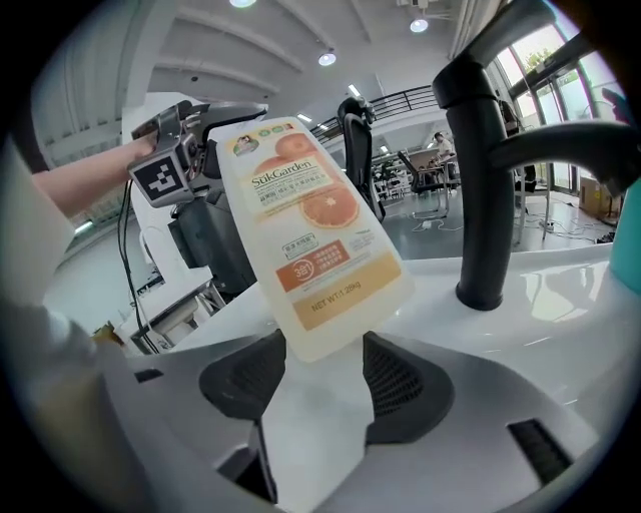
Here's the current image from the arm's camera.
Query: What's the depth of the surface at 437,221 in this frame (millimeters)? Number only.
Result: 1603
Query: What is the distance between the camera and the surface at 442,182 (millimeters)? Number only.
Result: 1526
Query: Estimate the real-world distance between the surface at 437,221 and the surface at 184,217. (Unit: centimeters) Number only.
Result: 267.5
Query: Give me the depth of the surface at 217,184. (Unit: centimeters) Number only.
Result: 103.0
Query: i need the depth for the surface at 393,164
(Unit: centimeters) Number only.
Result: 451.9
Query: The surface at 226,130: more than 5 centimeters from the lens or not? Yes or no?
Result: yes
